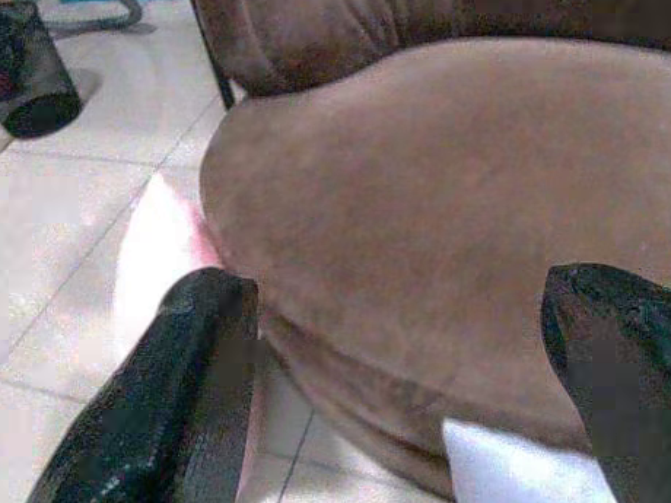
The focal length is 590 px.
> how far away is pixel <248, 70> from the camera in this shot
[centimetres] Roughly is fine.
The camera is 72 centimetres from pixel <248, 70>.
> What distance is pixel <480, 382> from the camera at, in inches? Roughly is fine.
Close to 18 inches.
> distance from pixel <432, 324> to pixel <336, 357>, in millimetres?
Approximately 96 millimetres.
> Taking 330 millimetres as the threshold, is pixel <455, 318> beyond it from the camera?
Yes
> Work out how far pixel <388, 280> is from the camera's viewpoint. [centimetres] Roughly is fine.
50 centimetres.
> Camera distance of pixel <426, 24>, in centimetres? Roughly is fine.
78 centimetres.
